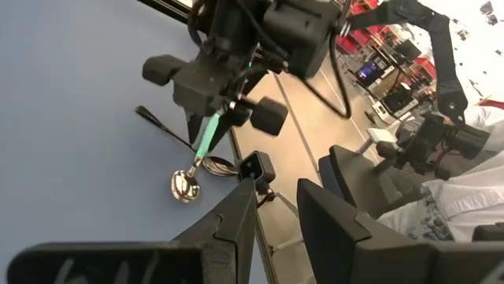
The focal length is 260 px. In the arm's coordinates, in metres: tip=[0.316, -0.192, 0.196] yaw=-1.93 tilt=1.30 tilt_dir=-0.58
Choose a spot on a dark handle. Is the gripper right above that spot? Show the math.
Dark handle: at (161, 127)
Where the gripper would land: below the picture
Offset right in the picture ≈ -0.033 m
Offset up in the picture ≈ 0.222 m
Picture right, in the arm's axes = (cos(yaw), sin(yaw)) = (cos(-1.93), sin(-1.93)) = (-0.352, -0.936)
Picture up, in the arm's axes = (-sin(yaw), cos(yaw)) = (0.936, -0.352)
Move = offset right * picture right + offset up * picture up = -0.033 * (-0.352, -0.936) + 0.222 * (0.936, -0.352) = (0.219, -0.047) m
Target = tip + move = (0.316, -0.192) + (0.219, -0.047) = (0.535, -0.239) m
Distance to move = sqrt(0.219^2 + (-0.047)^2) = 0.224 m
Lined up (within 0.02 m)? 0.224 >= 0.02, so no
